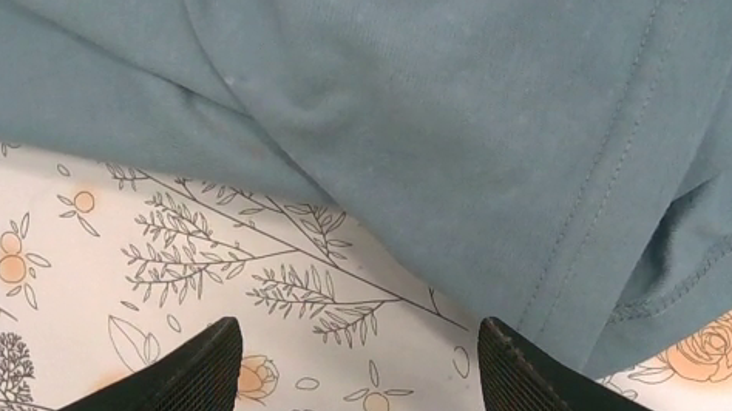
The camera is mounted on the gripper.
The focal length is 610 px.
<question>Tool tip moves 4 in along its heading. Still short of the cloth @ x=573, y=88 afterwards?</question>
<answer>No</answer>
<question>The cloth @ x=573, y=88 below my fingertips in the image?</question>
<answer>No</answer>
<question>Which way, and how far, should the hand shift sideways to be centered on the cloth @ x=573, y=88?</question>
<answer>Right: 5.7 cm</answer>
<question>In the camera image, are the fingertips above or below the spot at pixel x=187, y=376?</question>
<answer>Above</answer>
